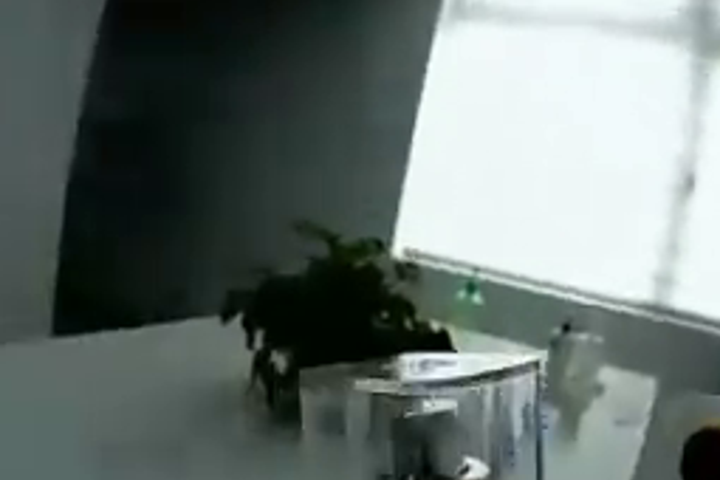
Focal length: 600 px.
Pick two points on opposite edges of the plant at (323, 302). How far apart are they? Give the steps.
Physical size ≈ 37.2 cm
Edges: (243, 330), (417, 271)
Size in the image = √((417 - 243)² + (330 - 271)²) = 184 px
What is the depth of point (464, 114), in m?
2.613
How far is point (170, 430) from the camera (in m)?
0.898
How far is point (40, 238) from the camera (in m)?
2.595
